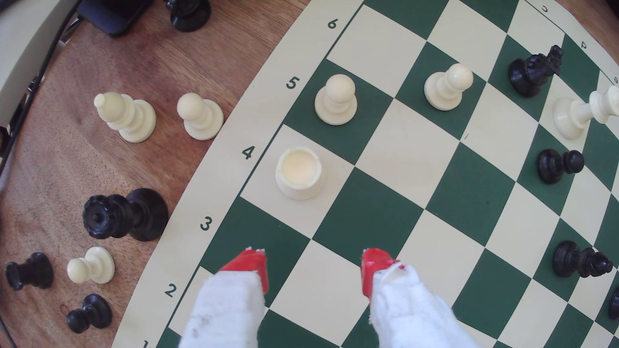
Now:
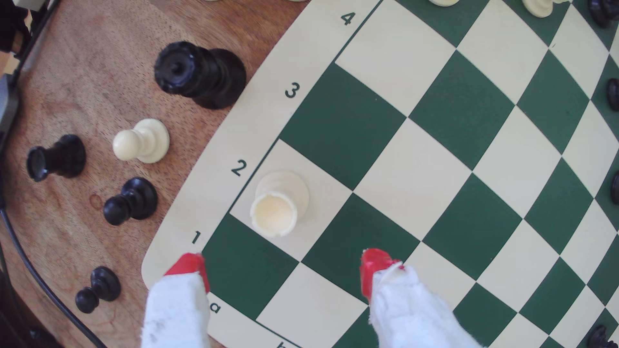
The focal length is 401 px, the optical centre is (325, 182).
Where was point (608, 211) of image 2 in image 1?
[552, 286]
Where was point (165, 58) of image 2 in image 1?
[88, 209]
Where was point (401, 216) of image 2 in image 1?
[316, 326]
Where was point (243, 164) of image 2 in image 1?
[173, 287]
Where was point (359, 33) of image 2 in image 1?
[259, 165]
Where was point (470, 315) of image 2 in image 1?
out of view
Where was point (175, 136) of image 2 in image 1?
[118, 262]
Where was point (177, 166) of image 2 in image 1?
[123, 287]
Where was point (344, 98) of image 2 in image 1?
[250, 228]
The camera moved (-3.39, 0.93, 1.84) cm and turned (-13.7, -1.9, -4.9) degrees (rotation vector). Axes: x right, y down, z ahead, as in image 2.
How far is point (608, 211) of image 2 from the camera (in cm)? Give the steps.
In image 1: (552, 286)
Lens distortion: too large to triangulate
Depth ≈ 16.7 cm
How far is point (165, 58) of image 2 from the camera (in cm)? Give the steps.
In image 1: (88, 209)
Lens distortion: too large to triangulate
Depth ≈ 10.0 cm
